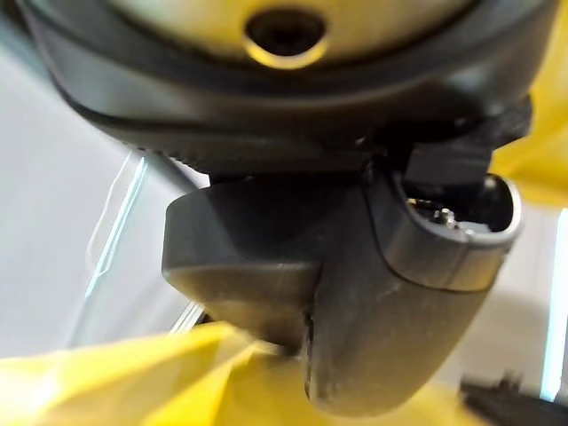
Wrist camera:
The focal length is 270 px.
Give the 3D distance separating the spot at column 275, row 305 and the spot at column 368, row 308. (in m) Digits only.
0.031
Give the 3D distance separating the spot at column 69, row 405 and the spot at column 219, row 60. (in m) Digits only.
0.107
Give the 3D distance separating the spot at column 221, row 199 and the spot at column 24, row 411. (in m) Digits only.
0.085
Tell me the distance between the camera and the spot at column 219, row 60. (in m) Digits only.
0.046
Find the depth of the spot at column 69, row 405. (in m) Digits only.
0.082
Depth estimate for the spot at column 368, row 308, please. (in m) Digits only.
0.065
